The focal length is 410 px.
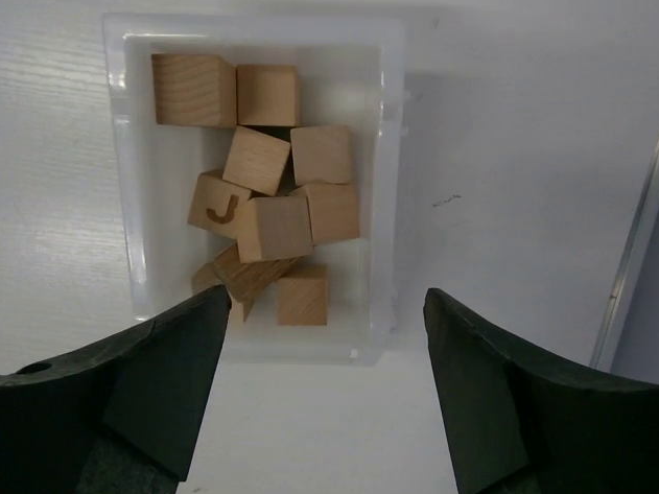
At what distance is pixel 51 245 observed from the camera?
10.53 inches

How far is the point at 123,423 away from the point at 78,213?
0.22 metres

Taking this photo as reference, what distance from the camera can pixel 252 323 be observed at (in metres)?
0.24

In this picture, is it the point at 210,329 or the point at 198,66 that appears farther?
the point at 198,66

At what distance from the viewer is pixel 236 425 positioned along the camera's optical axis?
0.30 m

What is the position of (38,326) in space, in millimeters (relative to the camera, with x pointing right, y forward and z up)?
(-198, 282, -54)

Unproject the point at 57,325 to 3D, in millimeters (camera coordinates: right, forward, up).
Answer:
(-185, 282, -53)

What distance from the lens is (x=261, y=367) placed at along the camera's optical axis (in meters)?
0.29

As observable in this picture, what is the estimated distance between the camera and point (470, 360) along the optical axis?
9.4 centimetres

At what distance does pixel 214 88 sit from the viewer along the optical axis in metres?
0.18

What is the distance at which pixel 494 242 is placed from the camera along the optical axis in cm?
26.1

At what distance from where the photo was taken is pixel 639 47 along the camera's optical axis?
0.758 feet

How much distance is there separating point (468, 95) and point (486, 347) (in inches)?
7.62

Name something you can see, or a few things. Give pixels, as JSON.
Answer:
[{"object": "clear plastic bin", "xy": [387, 184]}]

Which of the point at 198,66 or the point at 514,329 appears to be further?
the point at 514,329

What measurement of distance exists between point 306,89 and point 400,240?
0.11 meters

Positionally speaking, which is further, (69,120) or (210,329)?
(69,120)

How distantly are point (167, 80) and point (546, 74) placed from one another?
0.21 metres
